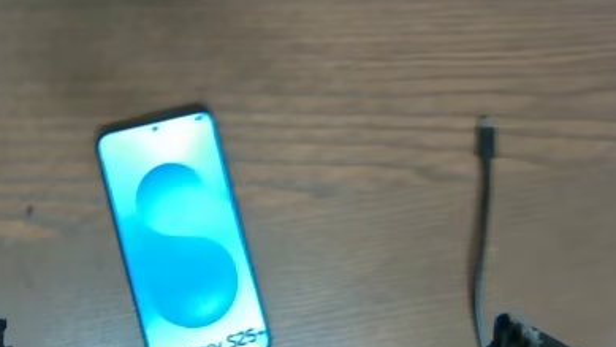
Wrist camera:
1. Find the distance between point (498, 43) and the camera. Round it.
~16 inches
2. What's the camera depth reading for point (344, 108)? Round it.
~14 inches
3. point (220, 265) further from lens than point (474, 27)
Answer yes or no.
no
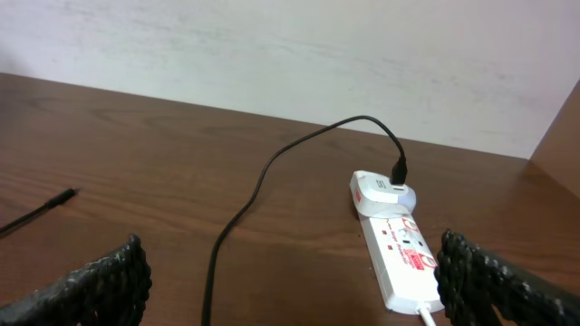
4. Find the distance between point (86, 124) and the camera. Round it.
~19 inches
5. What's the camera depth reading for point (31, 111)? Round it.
~19 inches
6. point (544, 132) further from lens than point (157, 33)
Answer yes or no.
yes
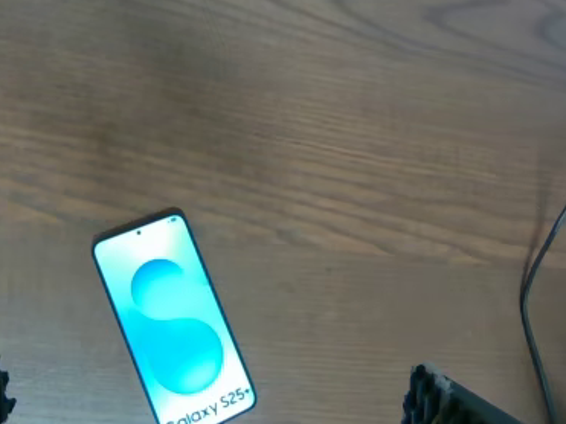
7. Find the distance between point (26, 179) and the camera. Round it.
~14 inches
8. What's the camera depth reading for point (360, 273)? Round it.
~17 inches
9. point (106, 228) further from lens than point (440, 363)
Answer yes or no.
no
